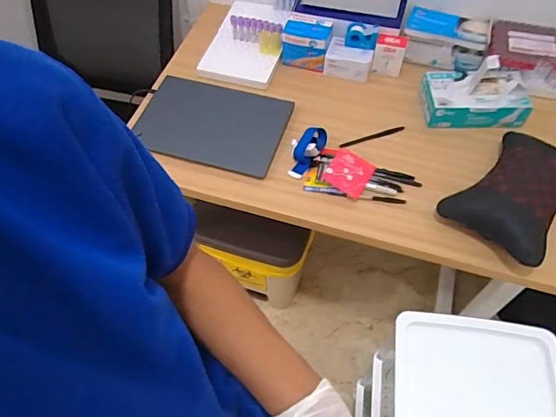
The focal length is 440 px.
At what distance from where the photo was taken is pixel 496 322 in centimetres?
77.4

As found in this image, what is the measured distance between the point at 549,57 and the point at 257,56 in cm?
63.4

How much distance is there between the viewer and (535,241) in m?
0.707

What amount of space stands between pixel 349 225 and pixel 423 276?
769mm

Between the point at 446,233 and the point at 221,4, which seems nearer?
the point at 446,233

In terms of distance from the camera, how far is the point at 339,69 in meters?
1.004

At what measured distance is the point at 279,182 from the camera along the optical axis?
868 mm

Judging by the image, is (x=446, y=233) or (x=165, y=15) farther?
(x=165, y=15)

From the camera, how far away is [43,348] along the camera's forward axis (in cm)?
20.1

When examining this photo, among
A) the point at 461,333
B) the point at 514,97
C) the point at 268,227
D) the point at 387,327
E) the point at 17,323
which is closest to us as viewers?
the point at 17,323

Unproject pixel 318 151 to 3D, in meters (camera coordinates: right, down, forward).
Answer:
(0.079, -0.112, 0.871)

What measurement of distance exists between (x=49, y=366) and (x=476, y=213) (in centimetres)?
69.6

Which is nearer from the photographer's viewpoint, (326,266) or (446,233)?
(446,233)

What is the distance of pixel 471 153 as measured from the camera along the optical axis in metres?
0.892

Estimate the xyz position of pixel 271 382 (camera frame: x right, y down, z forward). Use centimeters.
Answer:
(-0.5, 15.9, 40.4)

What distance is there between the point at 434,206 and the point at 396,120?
0.221 metres

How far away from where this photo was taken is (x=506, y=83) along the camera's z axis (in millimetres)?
911

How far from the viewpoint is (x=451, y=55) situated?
0.987 metres

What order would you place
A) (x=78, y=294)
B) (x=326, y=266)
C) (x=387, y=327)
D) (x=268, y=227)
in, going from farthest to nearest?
(x=326, y=266) > (x=387, y=327) > (x=268, y=227) > (x=78, y=294)

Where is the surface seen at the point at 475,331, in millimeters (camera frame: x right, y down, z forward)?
(342, 213, 774)

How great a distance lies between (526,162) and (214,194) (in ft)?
1.887

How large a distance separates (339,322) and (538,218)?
82.9cm

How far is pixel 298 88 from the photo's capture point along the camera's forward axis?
1007mm
